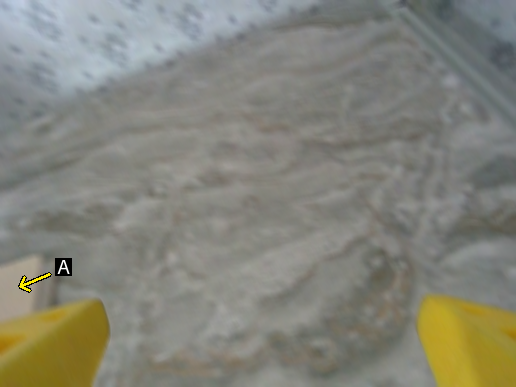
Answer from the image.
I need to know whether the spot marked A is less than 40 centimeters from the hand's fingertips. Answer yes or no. Yes
